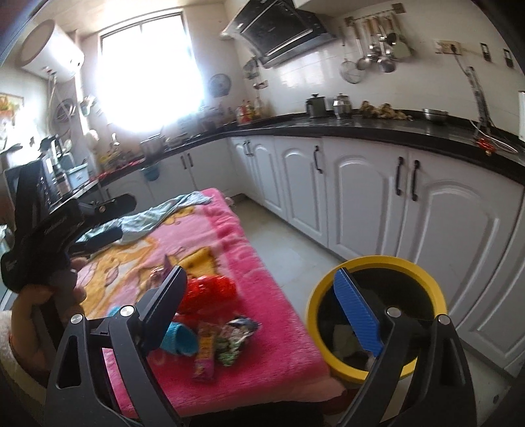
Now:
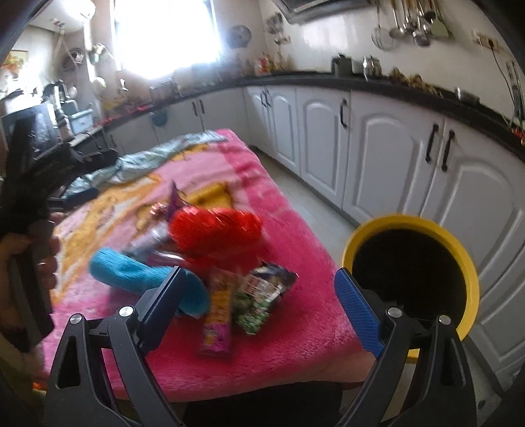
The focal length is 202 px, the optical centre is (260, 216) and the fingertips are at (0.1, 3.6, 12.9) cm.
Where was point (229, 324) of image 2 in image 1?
[212, 359]
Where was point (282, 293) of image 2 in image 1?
[248, 337]
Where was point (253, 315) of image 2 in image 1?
[229, 353]
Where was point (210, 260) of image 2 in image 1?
[197, 315]
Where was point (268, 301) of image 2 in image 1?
[238, 343]
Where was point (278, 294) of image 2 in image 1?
[245, 338]
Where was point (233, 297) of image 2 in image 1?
[215, 341]
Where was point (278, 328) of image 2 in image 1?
[247, 362]
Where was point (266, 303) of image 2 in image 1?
[237, 344]
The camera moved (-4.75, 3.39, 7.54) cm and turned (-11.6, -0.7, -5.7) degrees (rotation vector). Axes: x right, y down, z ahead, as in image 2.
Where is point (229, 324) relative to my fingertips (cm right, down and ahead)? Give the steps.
Same point in image 1: (212, 359)
Lens distortion: too large to triangulate
Depth ≈ 16.7 cm
Right of the camera ≈ -2.9 cm
Down from the camera ≈ 10.1 cm
Offset = (right, down, depth) - fingertips = (-2.9, 10.1, 16.7) - (0.1, 3.6, 12.9) = (-3.0, 6.5, 3.8) cm
Between the fingers? no
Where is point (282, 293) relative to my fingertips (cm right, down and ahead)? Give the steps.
Same point in image 1: (248, 337)
Lens distortion: too large to triangulate
Depth ≈ 18.1 cm
Right of the camera ≈ 2.0 cm
Down from the camera ≈ 7.3 cm
Offset = (right, down, depth) - fingertips = (2.0, 7.3, 18.1) - (0.1, 3.6, 12.9) = (1.9, 3.7, 5.2) cm
Between the fingers? no
